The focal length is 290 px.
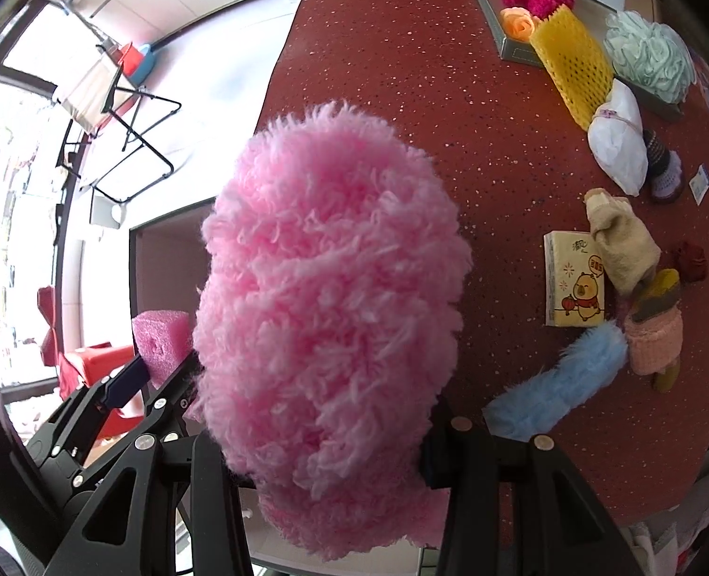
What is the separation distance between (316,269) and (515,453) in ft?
0.250

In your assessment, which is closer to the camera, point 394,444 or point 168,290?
point 394,444

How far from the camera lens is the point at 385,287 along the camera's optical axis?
2.60 inches

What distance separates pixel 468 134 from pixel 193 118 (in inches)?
44.64

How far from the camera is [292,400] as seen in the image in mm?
62

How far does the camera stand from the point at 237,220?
2.69 inches

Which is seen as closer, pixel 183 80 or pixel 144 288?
pixel 144 288

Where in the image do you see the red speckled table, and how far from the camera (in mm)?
(445, 117), 218 mm

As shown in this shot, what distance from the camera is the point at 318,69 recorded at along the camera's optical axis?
9.57 inches

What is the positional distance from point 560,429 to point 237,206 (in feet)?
0.971

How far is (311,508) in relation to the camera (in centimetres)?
6.3

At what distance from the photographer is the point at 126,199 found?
3.095ft

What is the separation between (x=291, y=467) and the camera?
0.060m

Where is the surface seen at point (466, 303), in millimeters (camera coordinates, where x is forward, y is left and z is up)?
(217, -89, -12)

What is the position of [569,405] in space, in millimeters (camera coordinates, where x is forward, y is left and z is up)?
(166, -169, -90)

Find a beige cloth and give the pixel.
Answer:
[624, 249]

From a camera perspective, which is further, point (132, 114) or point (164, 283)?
point (132, 114)

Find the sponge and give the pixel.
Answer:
[162, 343]

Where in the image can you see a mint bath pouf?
(652, 56)

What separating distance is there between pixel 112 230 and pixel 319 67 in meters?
1.326

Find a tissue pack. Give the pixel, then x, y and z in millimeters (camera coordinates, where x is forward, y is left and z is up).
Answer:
(572, 282), at (174, -166, 6)

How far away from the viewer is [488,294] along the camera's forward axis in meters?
0.213

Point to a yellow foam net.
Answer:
(577, 65)
